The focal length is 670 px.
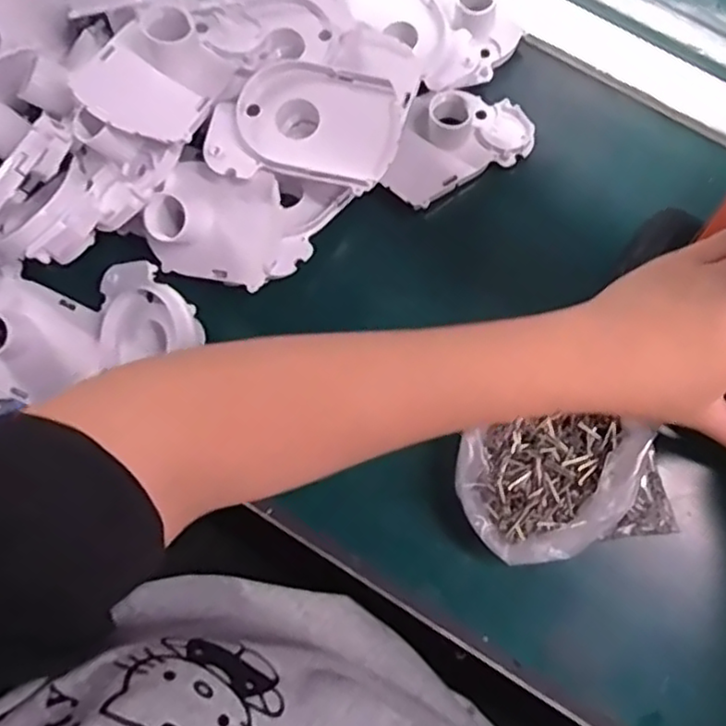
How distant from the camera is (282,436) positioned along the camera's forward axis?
31.4cm

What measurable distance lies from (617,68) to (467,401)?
278mm

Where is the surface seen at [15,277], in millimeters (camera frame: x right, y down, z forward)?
(-201, -52, 424)

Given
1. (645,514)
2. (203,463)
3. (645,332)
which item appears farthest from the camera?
(645,514)

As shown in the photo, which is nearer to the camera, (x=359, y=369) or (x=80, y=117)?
(x=359, y=369)

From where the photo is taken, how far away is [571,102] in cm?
42.3

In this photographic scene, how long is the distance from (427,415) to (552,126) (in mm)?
233

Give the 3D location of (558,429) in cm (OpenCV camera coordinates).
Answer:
(10.8, 3.6, 35.7)

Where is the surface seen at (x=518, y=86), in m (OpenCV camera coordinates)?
(0.105, -0.186, 0.424)

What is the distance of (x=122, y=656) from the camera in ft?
0.921

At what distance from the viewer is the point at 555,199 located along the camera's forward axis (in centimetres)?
41.0

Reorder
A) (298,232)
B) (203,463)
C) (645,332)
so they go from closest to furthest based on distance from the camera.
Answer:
1. (645,332)
2. (203,463)
3. (298,232)

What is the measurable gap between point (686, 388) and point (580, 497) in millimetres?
88

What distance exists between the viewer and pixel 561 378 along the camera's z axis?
0.296 m

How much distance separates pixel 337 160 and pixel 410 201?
5.8 centimetres

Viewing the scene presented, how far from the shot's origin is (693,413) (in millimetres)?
296

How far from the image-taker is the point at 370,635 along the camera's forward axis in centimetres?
45.0

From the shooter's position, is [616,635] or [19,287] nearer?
[616,635]

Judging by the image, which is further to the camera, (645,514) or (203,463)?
(645,514)

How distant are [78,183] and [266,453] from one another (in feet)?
0.642

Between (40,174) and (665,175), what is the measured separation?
1.231 feet

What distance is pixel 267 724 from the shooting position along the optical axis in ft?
0.928

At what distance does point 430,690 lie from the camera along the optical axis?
44.1 centimetres
